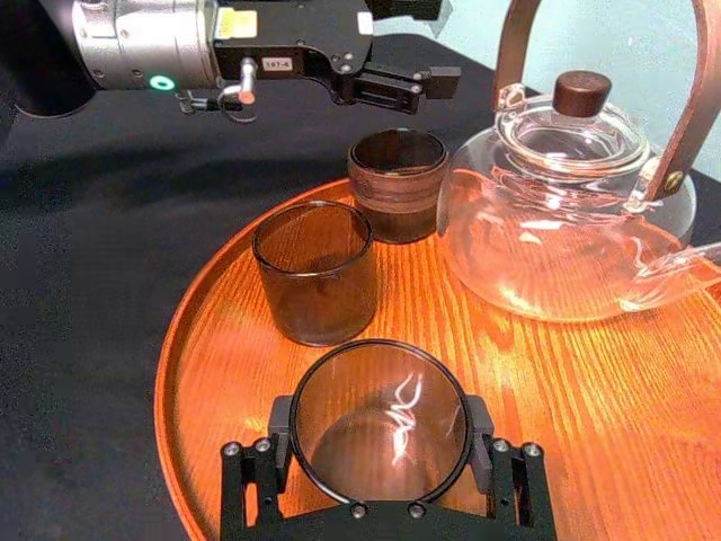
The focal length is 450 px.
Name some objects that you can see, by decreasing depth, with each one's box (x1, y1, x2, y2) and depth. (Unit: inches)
clear glass teapot: [438, 0, 721, 321]; 8.9 in
round wooden tray: [155, 216, 721, 541]; 8.6 in

